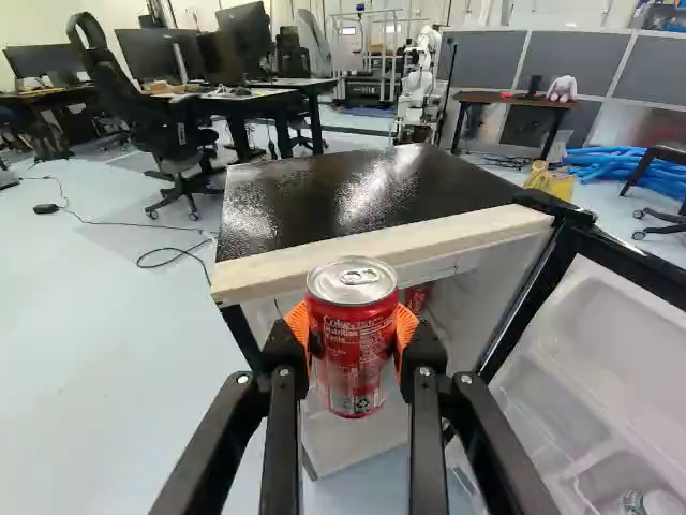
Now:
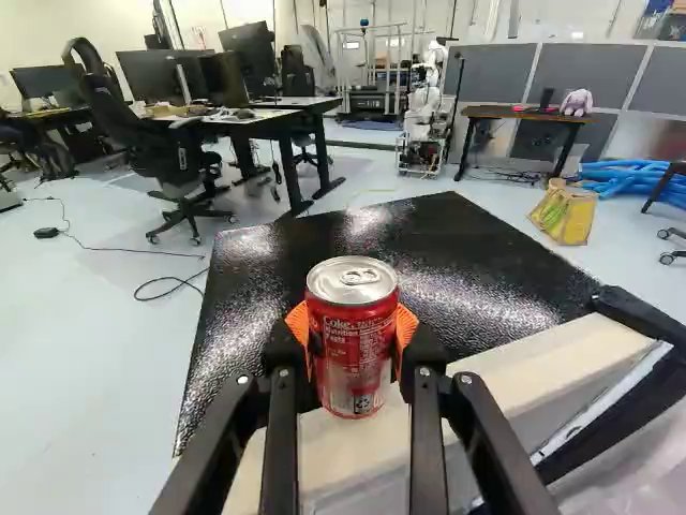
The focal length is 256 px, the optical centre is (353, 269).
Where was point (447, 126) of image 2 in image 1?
[439, 110]
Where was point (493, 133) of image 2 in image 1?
[483, 119]
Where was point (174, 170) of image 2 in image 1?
[172, 145]
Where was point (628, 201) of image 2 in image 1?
[609, 185]
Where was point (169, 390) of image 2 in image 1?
[175, 341]
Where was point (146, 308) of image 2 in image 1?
[148, 275]
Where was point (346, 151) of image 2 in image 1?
[341, 136]
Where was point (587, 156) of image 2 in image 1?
[572, 142]
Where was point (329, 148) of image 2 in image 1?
[324, 133]
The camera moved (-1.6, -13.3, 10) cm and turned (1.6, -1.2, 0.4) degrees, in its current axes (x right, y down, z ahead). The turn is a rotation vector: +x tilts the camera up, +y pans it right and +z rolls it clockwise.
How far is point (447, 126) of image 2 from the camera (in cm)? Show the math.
Same point in image 1: (439, 110)
Lens distortion: small
Without the rotation = (439, 110) rotated by (-1.6, 1.2, -0.4) degrees = (442, 118)
Shift in y = 118 - 126 = -8 px, too small to triangulate
Depth by eye ≈ 274.5 cm
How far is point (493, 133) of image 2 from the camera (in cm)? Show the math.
Same point in image 1: (483, 119)
Lens distortion: small
Without the rotation = (483, 119) rotated by (-1.6, 1.2, -0.4) degrees = (487, 126)
Shift in y = 126 - 133 = -7 px, too small to triangulate
Depth by eye ≈ 289.2 cm
